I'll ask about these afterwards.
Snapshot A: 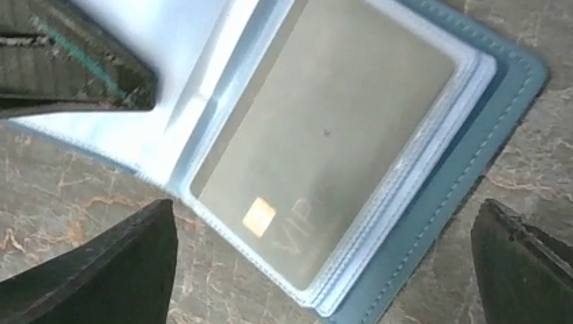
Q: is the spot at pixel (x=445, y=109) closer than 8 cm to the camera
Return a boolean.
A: False
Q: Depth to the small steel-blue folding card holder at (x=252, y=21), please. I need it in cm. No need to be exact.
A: Somewhere near 18 cm.
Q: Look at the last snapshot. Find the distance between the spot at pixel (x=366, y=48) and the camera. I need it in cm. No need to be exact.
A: Close to 17 cm.
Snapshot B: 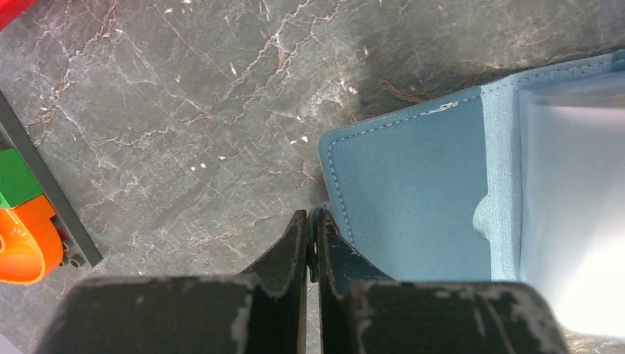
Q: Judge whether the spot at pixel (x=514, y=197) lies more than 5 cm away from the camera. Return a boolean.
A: True
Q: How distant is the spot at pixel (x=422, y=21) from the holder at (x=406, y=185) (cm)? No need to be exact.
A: Roughly 6 cm.
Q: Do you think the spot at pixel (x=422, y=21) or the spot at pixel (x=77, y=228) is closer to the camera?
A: The spot at pixel (x=422, y=21), it seems.
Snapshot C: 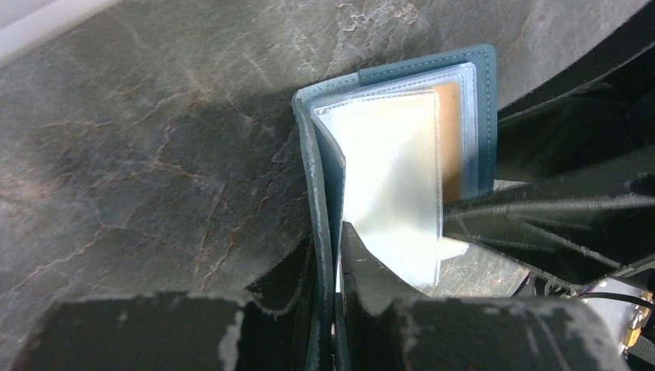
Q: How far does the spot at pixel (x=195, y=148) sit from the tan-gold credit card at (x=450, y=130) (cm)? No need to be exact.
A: It comes to 10 cm.
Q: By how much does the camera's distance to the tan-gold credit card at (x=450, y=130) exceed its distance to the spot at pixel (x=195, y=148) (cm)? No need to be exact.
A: 3 cm.
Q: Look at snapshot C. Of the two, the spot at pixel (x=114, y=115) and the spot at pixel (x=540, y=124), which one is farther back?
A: The spot at pixel (x=540, y=124) is more distant.
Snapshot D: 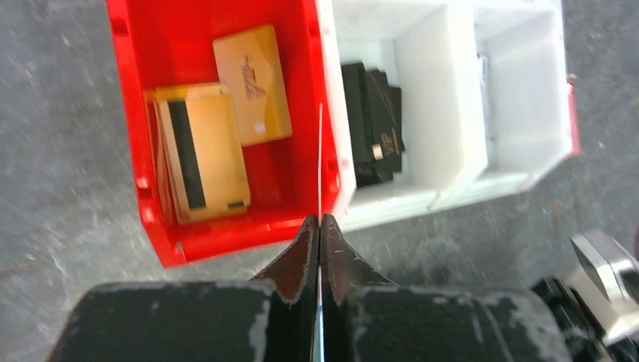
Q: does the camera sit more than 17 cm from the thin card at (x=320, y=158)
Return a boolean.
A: True
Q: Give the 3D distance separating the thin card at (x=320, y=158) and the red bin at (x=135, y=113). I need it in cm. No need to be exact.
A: The distance is about 11 cm.
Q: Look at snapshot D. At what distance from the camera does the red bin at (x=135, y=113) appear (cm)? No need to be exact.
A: 18 cm from the camera.
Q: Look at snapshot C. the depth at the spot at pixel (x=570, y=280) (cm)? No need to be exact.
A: 15 cm.
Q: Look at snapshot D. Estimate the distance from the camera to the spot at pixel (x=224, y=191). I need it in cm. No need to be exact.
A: Looks like 26 cm.
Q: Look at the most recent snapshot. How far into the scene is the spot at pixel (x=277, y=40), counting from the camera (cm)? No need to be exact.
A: Its depth is about 25 cm.
